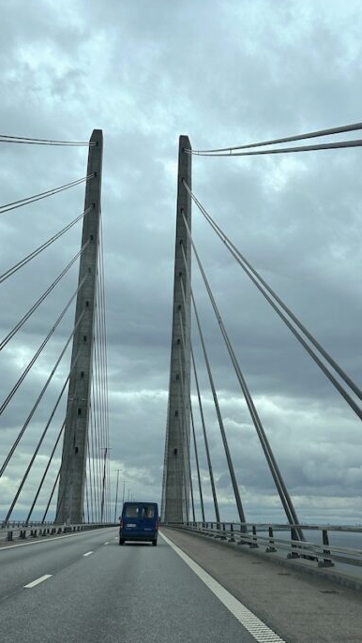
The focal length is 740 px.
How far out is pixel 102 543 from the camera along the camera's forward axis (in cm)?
3075

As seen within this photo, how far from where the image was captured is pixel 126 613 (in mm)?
8935

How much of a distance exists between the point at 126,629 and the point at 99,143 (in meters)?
48.2

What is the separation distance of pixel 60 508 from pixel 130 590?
128 ft

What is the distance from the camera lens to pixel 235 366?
993 inches

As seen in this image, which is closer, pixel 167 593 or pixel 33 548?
pixel 167 593

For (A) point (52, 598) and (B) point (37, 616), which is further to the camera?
(A) point (52, 598)

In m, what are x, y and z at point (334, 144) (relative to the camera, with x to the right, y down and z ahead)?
(3.23, -3.72, 15.60)

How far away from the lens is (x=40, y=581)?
489 inches

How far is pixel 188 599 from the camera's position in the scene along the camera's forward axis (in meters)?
10.3

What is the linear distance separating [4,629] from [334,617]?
3723mm

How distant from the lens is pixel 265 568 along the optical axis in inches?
635

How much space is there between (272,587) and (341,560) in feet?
5.40

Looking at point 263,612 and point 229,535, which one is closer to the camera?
point 263,612

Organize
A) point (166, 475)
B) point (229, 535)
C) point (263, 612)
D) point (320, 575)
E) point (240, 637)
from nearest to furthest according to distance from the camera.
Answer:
point (240, 637), point (263, 612), point (320, 575), point (229, 535), point (166, 475)

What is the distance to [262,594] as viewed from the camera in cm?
1087

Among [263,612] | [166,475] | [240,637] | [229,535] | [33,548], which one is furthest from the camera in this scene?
[166,475]

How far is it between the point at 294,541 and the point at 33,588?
6.98 meters

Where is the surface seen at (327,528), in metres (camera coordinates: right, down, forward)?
(2.64, 3.72, 13.21)

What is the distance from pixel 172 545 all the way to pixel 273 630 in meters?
20.4

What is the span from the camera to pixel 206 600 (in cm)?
1022

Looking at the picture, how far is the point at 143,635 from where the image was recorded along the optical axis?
733 centimetres

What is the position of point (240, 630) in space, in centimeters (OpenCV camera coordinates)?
(62, 321, 767)
